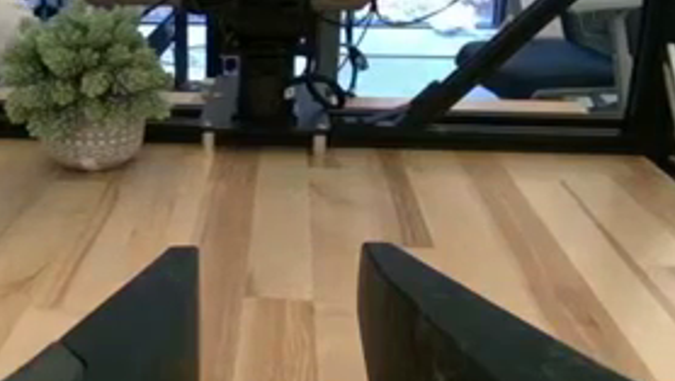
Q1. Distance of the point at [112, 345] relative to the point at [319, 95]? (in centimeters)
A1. 74.8 cm

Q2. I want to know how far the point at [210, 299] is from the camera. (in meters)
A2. 0.494 m

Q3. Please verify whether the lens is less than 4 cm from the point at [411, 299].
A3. No

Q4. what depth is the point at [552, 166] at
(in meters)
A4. 0.771 m

